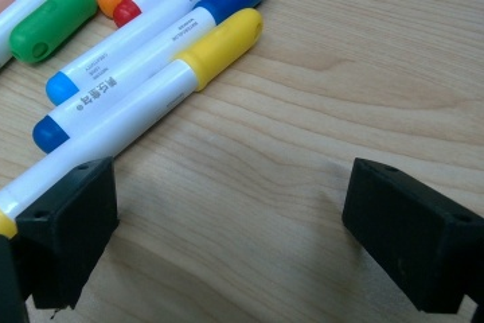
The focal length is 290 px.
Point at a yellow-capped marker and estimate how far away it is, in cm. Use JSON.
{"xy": [125, 120], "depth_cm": 10.7}
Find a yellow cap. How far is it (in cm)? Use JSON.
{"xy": [210, 55], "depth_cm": 11.9}
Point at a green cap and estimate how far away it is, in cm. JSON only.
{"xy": [54, 22], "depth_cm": 13.1}
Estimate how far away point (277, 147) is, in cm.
11.5
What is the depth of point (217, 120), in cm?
12.1
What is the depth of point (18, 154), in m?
0.12
